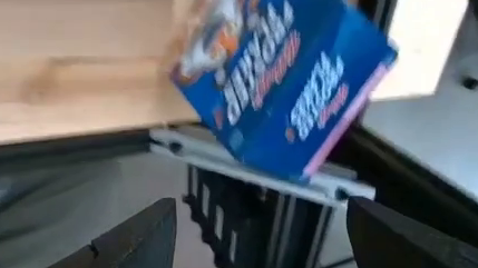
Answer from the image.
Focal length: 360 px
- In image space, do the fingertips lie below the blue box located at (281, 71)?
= yes
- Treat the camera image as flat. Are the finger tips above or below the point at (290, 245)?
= above
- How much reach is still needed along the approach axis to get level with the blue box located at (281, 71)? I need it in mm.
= 48
